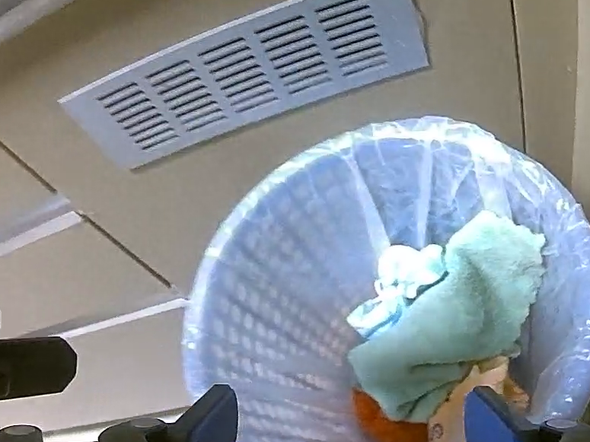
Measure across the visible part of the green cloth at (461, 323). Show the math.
True span ≈ 7.0 cm
Edge pixels: (425, 290), (497, 355)
Span in pixels = √((497 - 425)² + (355 - 290)²) = 97 px
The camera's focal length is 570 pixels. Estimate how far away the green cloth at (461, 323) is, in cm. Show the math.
Distance from the camera = focal length · true span / span in pixels = 570 · 7.0 / 97 = 41.1 cm
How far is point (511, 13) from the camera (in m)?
0.324
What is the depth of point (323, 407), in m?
0.450
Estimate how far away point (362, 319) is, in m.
0.452
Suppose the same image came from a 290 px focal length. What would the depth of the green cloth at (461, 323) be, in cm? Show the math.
Distance from the camera = focal length · true span / span in pixels = 290 · 7.0 / 97 = 20.9 cm
